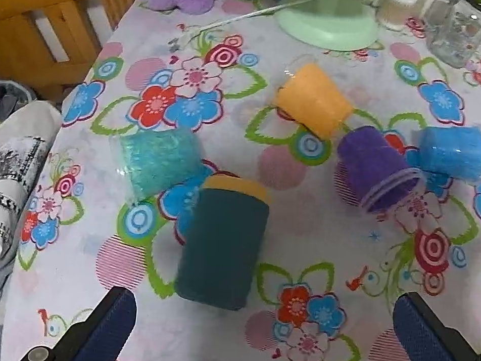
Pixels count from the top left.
What's the grasp width for the orange cup located at (308, 97) (m)?
0.072 meters

Need the farther of the orange cup located at (308, 97) and the purple cup located at (381, 179) from the camera.
The orange cup

